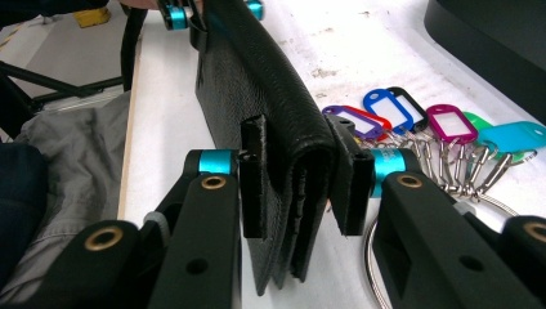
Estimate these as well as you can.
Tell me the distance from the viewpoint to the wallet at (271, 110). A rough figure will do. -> Estimated at 101 mm.
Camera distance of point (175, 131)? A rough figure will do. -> 232 mm, roughly.
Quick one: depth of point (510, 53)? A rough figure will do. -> Somewhere near 190 mm.
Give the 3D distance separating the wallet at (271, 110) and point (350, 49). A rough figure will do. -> My estimate is 203 mm.
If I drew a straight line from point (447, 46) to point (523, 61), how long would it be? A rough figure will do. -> Close to 70 mm.
